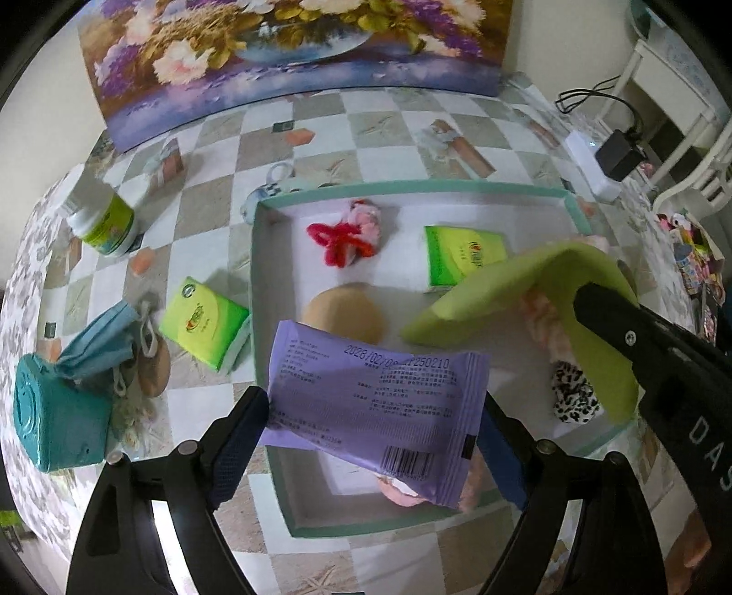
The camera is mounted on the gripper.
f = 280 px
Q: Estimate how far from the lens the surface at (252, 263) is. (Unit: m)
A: About 0.174 meters from the camera.
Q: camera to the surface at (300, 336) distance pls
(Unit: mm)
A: 124 millimeters from the camera.
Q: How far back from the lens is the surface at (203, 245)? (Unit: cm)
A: The surface at (203, 245) sits about 21.1 centimeters away.
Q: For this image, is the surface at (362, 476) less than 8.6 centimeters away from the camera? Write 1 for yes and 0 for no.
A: 0
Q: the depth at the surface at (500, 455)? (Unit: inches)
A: Somewhere near 3.0 inches.
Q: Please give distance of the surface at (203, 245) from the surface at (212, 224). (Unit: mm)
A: They're about 22 millimeters apart.
